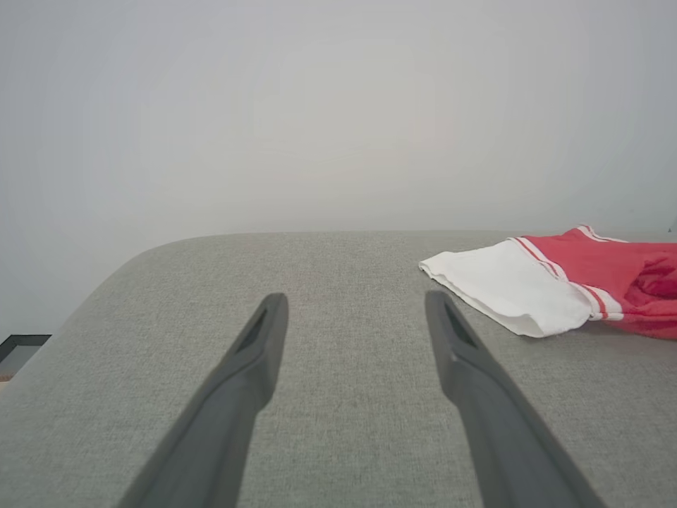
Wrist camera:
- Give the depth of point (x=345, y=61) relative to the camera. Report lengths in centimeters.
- 45.5 centimeters or so.
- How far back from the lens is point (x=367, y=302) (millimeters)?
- The camera is 278 millimeters from point (x=367, y=302).
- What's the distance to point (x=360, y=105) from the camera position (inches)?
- Its depth is about 19.0 inches.
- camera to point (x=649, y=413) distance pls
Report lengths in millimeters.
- The depth is 183 millimeters.
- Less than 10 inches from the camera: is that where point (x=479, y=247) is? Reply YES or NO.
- NO
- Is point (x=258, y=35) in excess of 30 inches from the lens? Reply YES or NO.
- NO
